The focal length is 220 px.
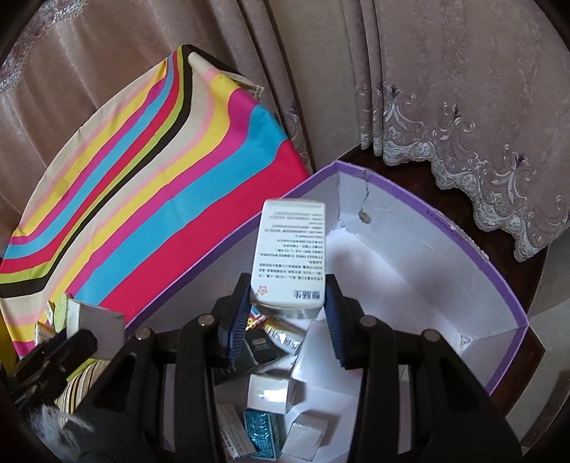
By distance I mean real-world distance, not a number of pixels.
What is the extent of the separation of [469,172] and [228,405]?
0.977 metres

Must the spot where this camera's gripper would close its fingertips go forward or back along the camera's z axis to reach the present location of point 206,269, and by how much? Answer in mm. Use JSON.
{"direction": "forward", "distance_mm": 64}

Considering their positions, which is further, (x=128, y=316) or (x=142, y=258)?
(x=142, y=258)

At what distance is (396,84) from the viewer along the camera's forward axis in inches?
24.16

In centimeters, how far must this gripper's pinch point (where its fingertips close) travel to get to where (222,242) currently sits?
8.8

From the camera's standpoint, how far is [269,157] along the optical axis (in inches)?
9.65

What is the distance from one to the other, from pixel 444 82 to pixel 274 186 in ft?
2.374

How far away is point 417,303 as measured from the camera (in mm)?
219

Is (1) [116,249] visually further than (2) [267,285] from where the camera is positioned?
Yes

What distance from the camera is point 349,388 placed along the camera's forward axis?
16.3cm

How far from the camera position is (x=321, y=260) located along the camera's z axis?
0.385ft

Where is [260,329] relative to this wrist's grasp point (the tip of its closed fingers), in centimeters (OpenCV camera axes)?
(-3.2, 8.0, 9.2)

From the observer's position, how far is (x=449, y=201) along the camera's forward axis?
79.5 centimetres

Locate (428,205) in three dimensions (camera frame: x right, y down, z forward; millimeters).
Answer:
(118, -16, 158)

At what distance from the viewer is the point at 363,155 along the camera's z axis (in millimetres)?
1037

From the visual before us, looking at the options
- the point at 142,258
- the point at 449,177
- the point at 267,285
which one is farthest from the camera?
the point at 449,177

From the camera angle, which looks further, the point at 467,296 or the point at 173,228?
the point at 173,228

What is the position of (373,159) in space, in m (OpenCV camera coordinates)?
(0.427, -0.326, 1.016)

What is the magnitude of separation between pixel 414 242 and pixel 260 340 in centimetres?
18.9

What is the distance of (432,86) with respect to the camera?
52.0 centimetres

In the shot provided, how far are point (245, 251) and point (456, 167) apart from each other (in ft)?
2.886

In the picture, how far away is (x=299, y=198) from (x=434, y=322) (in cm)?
21.7

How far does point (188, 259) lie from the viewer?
7.88 inches

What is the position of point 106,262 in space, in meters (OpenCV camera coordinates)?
(-0.267, 0.056, 0.237)

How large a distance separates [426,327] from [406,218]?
0.456ft

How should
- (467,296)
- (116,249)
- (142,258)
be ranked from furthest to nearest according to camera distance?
(116,249), (142,258), (467,296)

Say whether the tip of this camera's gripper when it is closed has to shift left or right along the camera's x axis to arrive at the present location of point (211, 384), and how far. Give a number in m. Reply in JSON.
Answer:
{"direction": "left", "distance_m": 0.025}
